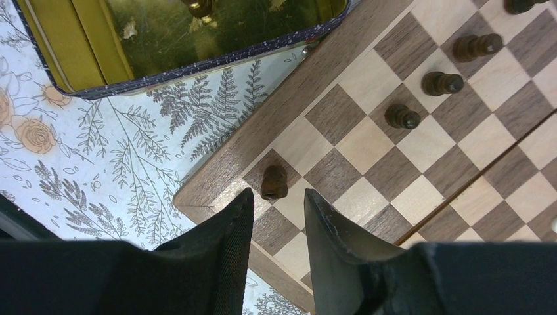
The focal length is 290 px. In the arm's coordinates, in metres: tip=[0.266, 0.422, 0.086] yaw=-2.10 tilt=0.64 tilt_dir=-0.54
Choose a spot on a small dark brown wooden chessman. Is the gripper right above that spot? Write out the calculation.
Small dark brown wooden chessman: pixel (441, 83)
Going straight down, the gripper lands at: (279, 184)
Error right in the image ≈ 0.096 m
Error up in the image ≈ 0.058 m
Image right, in the arm's axes = (cos(yaw), sin(yaw)) = (cos(-2.10), sin(-2.10)) = (-0.505, -0.863)
Image up, in the arm's axes = (-sin(yaw), cos(yaw)) = (0.863, -0.505)
Move = error right × image right + error up × image up = 0.096 × (-0.505, -0.863) + 0.058 × (0.863, -0.505) = (0.002, -0.112) m
Target = tip + move = (0.266, 0.422) + (0.002, -0.112) = (0.268, 0.310) m
Length of the move = √(0.002² + (-0.112)²) = 0.112 m
Lined up (within 0.02 m)? 0.112 ≥ 0.02, so no
